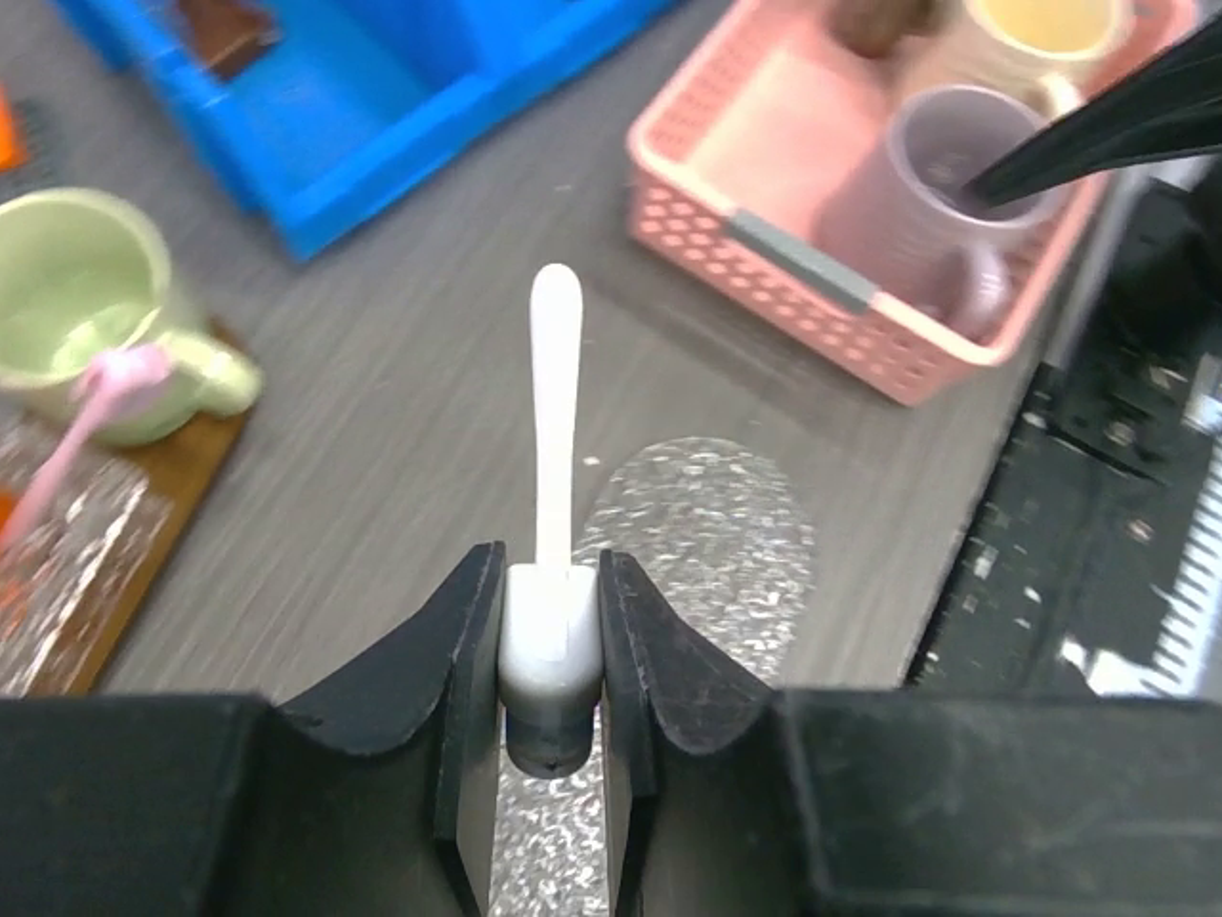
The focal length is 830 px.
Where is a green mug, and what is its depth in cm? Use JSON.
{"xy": [58, 291], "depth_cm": 37.5}
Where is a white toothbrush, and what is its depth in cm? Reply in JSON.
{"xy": [552, 619], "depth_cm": 12.2}
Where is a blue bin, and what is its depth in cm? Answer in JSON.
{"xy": [390, 77], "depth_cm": 50.8}
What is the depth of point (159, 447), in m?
0.397
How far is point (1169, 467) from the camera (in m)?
0.457
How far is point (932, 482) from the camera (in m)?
0.450
